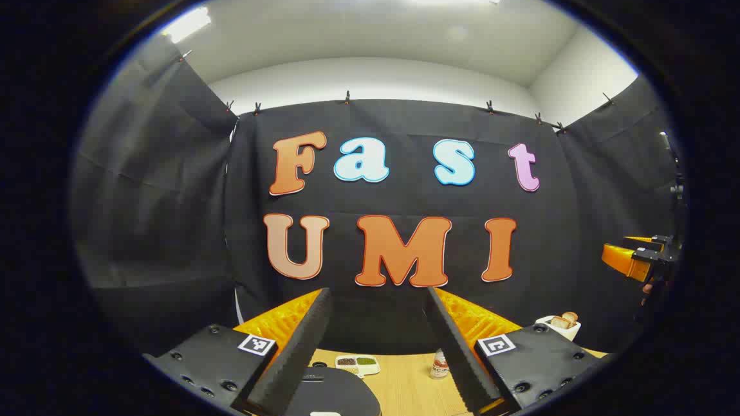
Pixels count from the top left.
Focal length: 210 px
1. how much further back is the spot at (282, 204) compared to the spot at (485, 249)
By about 0.246 m.
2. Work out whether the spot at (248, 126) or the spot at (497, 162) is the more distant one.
My answer is the spot at (248, 126).
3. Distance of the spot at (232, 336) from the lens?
Roughly 0.059 m from the viewpoint.
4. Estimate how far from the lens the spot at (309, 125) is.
Maybe 0.965 m.
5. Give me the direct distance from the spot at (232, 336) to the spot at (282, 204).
I get 0.910 m.
